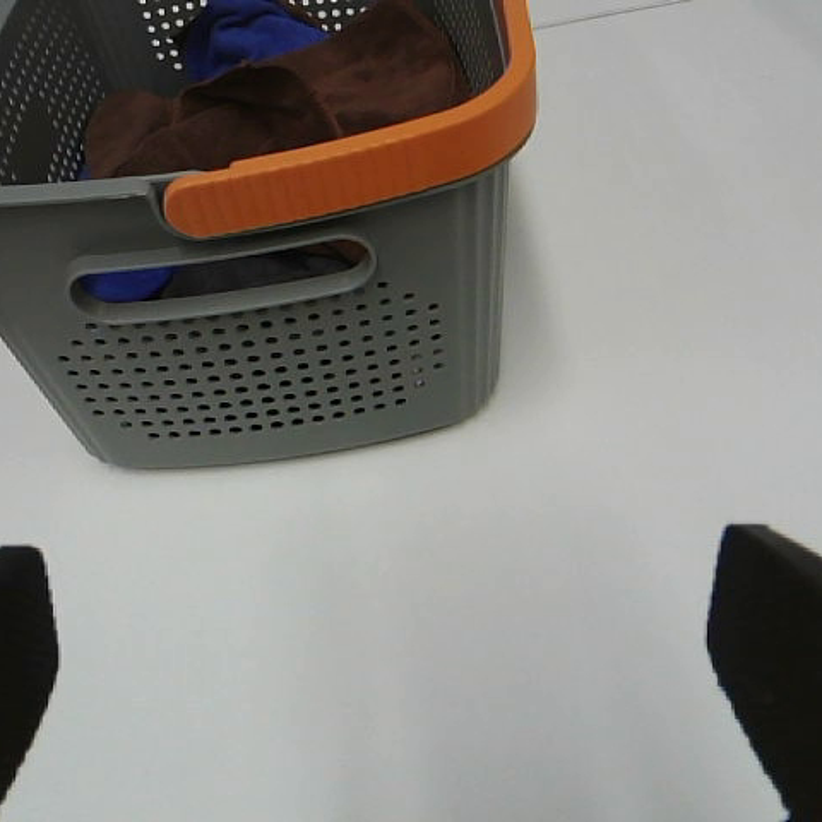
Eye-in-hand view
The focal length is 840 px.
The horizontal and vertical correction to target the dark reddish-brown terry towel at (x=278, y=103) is 2 inches to the left and 2 inches up.
